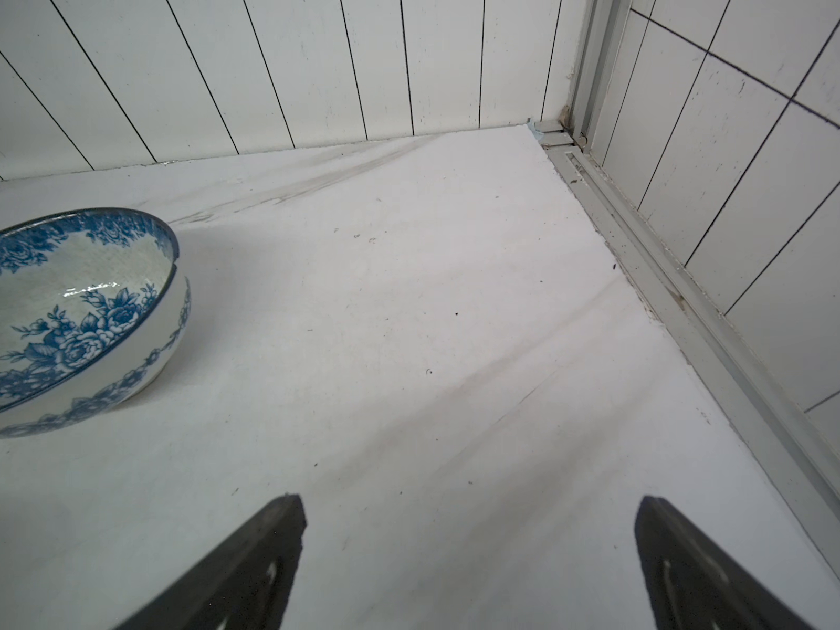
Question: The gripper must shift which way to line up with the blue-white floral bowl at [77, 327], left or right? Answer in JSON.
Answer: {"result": "left"}

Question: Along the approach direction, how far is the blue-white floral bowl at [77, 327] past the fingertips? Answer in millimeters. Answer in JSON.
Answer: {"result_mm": 112}

